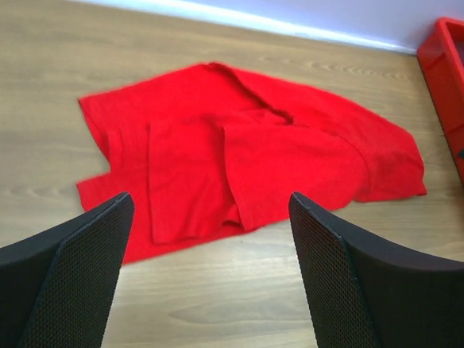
How far apart are the jaw tips and the red cloth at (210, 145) (m)? -> ~0.285 metres
